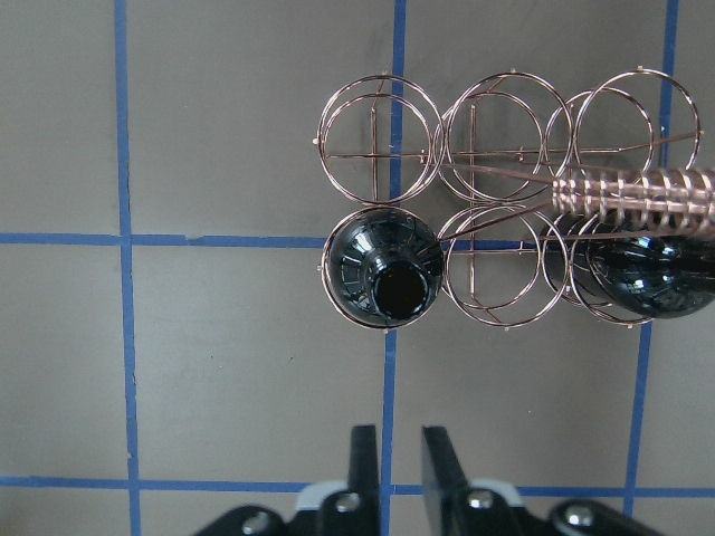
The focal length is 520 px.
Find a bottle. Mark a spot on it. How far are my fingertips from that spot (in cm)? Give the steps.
Where the fingertips would meet: at (398, 458), depth ≈ 16.0 cm
Bottle: at (388, 289), depth ≈ 21.8 cm
Ahead = object depth - fingertip depth = 21.8 - 16.0 = 5.8 cm
Right of the fingertips ≈ -0.1 cm
Down from the fingertips ≈ -4.9 cm
Total distance = √(ahead² + right² + down²) = √(5.8² + (-0.1)² + (-4.9)²) = 7.6 cm
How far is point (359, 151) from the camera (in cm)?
46.2
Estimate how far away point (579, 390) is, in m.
0.491
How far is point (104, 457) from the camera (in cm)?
49.7
